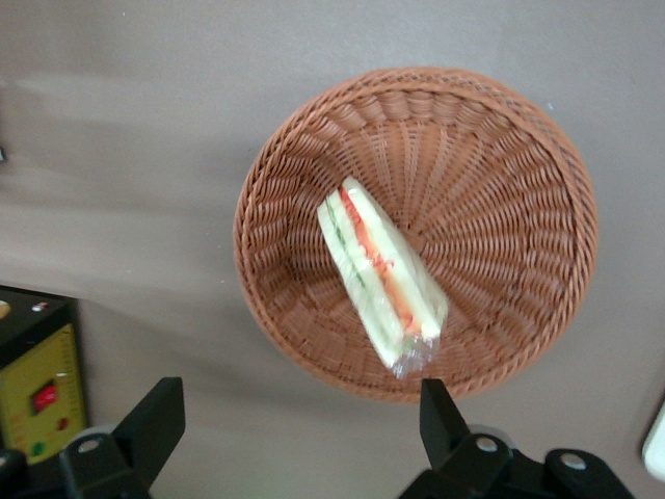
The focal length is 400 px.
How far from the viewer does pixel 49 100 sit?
14.78 inches

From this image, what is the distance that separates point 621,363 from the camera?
40.4 cm

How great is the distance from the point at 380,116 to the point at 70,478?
0.303m

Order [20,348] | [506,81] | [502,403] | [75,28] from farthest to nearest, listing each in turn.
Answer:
[502,403] → [20,348] → [75,28] → [506,81]

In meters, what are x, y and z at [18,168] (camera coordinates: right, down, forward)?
(-0.319, -0.087, 0.404)

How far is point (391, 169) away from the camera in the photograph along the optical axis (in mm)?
344

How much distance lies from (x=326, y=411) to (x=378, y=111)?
33.4cm

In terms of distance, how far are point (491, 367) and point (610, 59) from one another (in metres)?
0.270

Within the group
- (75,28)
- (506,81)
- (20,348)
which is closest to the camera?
(506,81)

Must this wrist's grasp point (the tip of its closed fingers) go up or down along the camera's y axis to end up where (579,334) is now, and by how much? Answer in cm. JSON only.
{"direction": "down", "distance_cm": 2.6}

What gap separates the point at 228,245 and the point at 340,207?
0.452 feet

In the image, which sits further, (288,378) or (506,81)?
(288,378)

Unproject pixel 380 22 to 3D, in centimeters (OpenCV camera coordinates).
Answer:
(3.7, -18.7, 32.3)

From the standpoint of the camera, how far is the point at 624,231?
0.359 m

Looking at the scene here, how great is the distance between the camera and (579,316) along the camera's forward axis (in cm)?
39.2

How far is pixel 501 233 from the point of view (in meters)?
0.357

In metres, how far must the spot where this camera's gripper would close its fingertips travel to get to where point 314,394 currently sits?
0.318

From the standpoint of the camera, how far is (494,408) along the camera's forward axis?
0.440 metres

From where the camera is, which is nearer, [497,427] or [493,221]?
[493,221]

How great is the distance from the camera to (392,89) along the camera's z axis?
0.942 ft

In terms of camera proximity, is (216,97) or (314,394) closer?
(216,97)

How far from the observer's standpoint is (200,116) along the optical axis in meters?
0.365

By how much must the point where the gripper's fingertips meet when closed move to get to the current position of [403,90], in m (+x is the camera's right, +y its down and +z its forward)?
(0.062, -0.171, 0.127)

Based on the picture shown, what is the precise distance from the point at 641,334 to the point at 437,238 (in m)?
0.229

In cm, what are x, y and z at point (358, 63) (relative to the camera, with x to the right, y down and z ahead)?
(2.0, -15.9, 33.5)

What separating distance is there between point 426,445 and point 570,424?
0.396 m

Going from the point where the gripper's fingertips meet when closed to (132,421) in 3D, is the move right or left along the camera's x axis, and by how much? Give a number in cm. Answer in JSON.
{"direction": "left", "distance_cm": 4.7}
